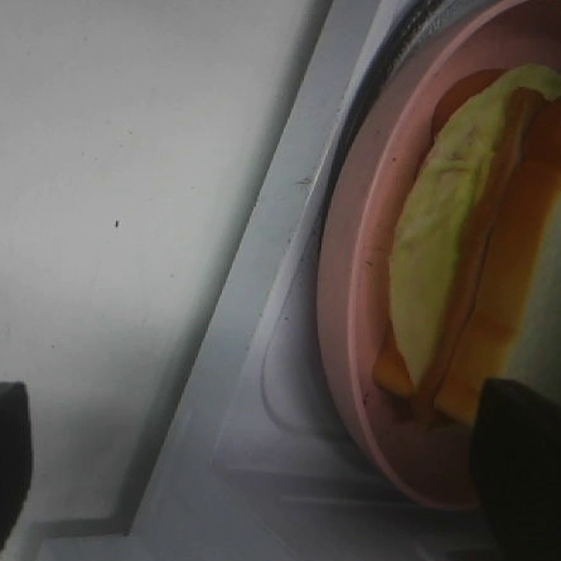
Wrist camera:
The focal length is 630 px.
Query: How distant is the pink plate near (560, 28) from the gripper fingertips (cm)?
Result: 22.4
